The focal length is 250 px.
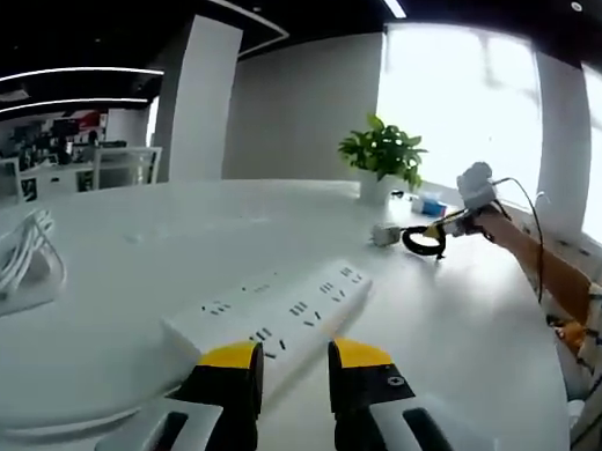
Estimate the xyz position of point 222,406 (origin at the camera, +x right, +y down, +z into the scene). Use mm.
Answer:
(-25, 61, 62)

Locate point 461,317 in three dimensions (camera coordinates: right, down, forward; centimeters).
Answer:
(20.3, 11.4, 24.1)

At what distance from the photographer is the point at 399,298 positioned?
0.274 m

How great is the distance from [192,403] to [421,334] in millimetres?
229

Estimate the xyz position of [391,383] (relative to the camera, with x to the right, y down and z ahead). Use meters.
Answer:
(0.034, 0.057, 0.071)

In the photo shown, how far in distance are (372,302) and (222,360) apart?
8.19 inches

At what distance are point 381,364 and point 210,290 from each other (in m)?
0.199

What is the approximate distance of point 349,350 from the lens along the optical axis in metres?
0.096

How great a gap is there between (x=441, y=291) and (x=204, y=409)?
13.34 inches

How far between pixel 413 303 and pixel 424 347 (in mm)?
78

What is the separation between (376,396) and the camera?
64 millimetres

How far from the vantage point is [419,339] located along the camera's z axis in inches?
8.04

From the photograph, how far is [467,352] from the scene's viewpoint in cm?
18.2

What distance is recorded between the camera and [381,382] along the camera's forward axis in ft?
0.237

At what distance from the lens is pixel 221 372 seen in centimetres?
8.3

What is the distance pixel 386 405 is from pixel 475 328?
0.253 m

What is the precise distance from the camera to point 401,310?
25.1cm

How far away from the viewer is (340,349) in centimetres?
9.8
